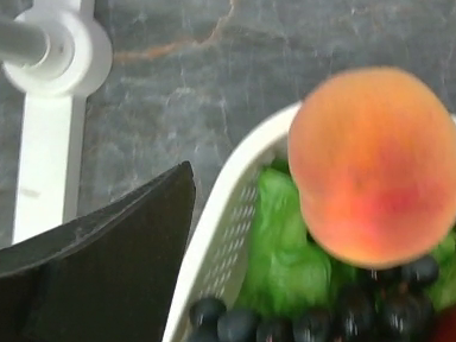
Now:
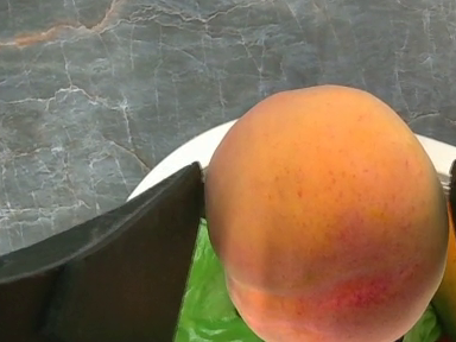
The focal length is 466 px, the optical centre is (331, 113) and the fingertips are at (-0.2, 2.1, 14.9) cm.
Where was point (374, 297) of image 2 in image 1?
[406, 206]
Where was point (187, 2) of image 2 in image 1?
[273, 23]
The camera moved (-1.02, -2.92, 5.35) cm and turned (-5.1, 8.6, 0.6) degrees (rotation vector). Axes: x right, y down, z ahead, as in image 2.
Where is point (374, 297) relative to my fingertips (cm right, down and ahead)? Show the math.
Match in image 1: (406, 206)
Lens distortion: small
With the camera's turn undone = (406, 206) rotated by (5.1, -8.6, -0.6) degrees = (336, 162)
Parallax in y = 162 - 297 = -135 px
Pixels from centre = 162 - 113 = 49 px
Depth = (focal length * move down - pixels from centre * move ahead) / parallax = (466 * (-2.92) - 49 * 5.35) / (-135) = (-1360.72 - 262.15) / (-135) = -1622.87 / (-135) = 12.0 cm
Right of the camera = (x - centre x) * depth / focal length = (374 - 331) * 12.0 / 466 = 1.1 cm
Down from the camera = (y - centre y) * depth / focal length = (297 - 113) * 12.0 / 466 = 4.7 cm
Offset = (right, down, depth) - fingertips = (1.1, 4.7, 12.0) - (-0.2, 2.1, 14.9) = (1.3, 2.6, -2.9) cm
Between the fingers? maybe
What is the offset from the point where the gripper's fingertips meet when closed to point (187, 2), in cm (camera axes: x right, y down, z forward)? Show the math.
Match in image 1: (273, 23)
Lens distortion: small
With the camera's turn undone = (273, 23) rotated by (5.1, -8.6, -0.6) degrees = (197, -24)
Parallax in y = -24 - 2 = -26 px
Pixels from centre = -24 - 113 = -137 px
Depth = (focal length * move down - pixels from centre * move ahead) / parallax = (466 * (-2.92) - (-137) * 5.35) / (-26) = (-1360.72 - (-732.95)) / (-26) = -627.77 / (-26) = 24.1 cm
Right of the camera = (x - centre x) * depth / focal length = (187 - 331) * 24.1 / 466 = -7.4 cm
Down from the camera = (y - centre y) * depth / focal length = (2 - 113) * 24.1 / 466 = -5.7 cm
Offset = (right, down, depth) - fingertips = (-7.4, -5.7, 24.1) - (-0.2, 2.1, 14.9) = (-7.2, -7.8, 9.2) cm
Between the fingers? no
